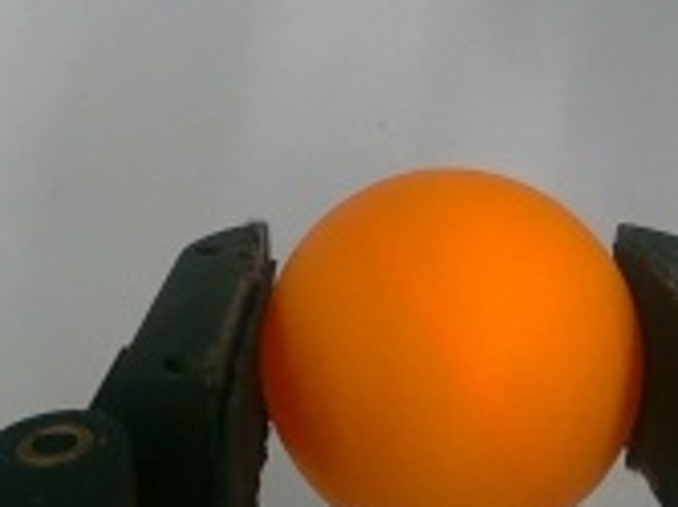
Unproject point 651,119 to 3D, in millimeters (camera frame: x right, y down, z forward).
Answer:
(78, -33, 215)

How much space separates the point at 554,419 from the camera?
6.9cm

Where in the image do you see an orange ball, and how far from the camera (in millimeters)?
(452, 358), 68 millimeters

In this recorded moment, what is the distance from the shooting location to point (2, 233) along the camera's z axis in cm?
23.3

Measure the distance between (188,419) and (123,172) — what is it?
178mm

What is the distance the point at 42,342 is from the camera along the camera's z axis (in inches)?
8.80

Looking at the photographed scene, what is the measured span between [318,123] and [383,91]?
0.062 feet

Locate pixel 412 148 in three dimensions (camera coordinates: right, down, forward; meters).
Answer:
(0.019, -0.027, 0.222)

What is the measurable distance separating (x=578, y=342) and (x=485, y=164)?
0.15m

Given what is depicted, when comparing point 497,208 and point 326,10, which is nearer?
point 497,208

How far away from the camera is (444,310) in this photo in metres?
0.07

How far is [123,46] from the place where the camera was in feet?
0.79

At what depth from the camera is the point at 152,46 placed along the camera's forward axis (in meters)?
0.24

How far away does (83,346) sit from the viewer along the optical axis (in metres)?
0.22

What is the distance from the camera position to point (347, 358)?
0.236ft

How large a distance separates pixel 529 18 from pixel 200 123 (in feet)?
0.30

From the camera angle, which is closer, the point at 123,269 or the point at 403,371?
the point at 403,371
